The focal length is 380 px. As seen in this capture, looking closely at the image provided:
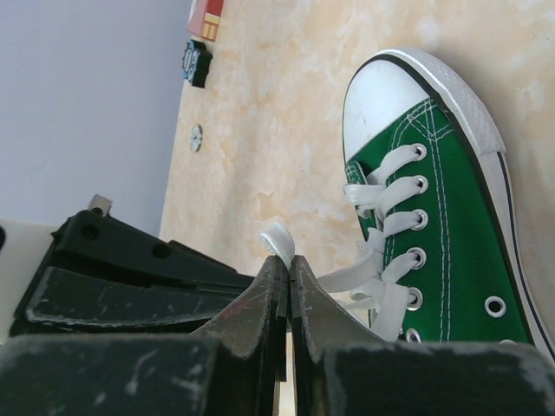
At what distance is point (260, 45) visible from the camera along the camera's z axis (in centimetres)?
40.4

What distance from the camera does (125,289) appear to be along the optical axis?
0.17m

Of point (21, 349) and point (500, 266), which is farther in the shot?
point (500, 266)

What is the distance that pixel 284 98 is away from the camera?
0.36 meters

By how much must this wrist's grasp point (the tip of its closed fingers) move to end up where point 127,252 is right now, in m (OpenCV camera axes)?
(-0.074, -0.001, 0.028)

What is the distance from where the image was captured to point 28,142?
59.3cm

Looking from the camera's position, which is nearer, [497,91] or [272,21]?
[497,91]

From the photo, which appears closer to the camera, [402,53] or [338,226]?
[402,53]

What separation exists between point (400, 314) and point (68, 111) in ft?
2.02

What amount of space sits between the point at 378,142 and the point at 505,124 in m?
0.07

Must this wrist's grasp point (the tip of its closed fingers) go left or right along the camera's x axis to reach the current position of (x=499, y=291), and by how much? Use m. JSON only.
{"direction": "right", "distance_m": 0.085}

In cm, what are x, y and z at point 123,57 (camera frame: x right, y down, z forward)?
(-24.3, -23.8, 60.5)

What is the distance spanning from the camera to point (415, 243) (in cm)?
16.4

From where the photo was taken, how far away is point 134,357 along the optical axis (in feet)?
0.11

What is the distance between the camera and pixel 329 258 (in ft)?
0.97

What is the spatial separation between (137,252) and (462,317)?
146 mm

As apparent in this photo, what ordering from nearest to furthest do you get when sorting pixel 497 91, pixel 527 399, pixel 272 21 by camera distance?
1. pixel 527 399
2. pixel 497 91
3. pixel 272 21

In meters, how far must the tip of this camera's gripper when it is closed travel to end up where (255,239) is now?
0.25

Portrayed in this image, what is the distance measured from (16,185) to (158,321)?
0.58 meters

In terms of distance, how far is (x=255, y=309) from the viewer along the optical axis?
9.0cm

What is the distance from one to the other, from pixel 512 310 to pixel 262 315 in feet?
0.37

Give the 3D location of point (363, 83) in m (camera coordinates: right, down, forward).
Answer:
(0.049, -0.071, 0.212)

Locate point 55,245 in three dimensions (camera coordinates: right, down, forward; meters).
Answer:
(-0.101, 0.017, 0.177)

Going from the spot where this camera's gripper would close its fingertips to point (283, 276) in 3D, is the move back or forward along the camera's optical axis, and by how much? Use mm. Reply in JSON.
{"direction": "back", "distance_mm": 32}

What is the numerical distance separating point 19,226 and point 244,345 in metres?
0.16

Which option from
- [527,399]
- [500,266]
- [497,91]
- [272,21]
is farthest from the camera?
[272,21]

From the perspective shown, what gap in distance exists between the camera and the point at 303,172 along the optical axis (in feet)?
1.08
